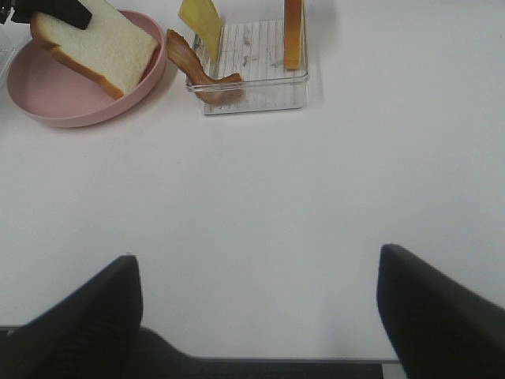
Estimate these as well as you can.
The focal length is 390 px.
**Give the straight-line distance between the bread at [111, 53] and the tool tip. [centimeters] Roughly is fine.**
Distance is 43 cm.

